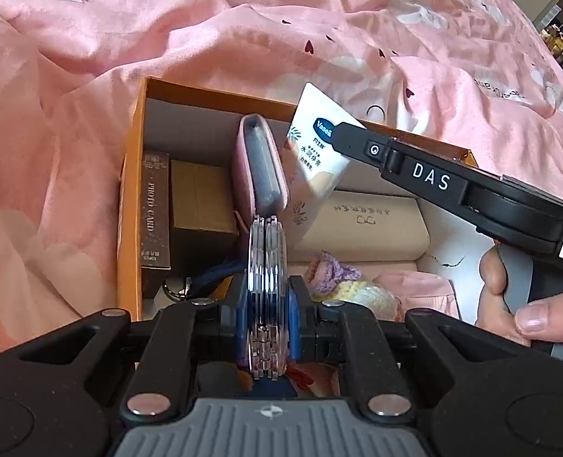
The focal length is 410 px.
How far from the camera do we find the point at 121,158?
0.966 feet

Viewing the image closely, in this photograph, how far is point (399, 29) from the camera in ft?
2.03

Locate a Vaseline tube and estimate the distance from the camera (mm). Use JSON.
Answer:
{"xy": [314, 144], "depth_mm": 250}

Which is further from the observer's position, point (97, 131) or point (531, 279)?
point (97, 131)

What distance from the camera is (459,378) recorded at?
0.217ft

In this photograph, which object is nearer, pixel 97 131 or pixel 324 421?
pixel 324 421

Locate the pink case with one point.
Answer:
[259, 164]

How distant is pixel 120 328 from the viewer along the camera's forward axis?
8.9 centimetres

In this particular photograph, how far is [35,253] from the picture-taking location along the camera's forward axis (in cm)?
24.1

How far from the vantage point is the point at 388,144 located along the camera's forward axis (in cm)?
18.2

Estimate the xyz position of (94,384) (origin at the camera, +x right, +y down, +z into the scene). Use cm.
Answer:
(-3.6, 3.1, 6.9)

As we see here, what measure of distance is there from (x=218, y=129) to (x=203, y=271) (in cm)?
9.9

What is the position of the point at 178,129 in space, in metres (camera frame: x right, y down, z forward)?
(-0.070, -0.066, 0.265)

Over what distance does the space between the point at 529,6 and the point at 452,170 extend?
270.5 cm

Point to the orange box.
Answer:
[129, 205]

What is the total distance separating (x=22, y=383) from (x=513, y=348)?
0.10m

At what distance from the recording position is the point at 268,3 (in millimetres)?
508

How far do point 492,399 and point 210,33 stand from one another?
35.8cm

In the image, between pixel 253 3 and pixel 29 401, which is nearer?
pixel 29 401

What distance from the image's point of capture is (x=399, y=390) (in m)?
0.07
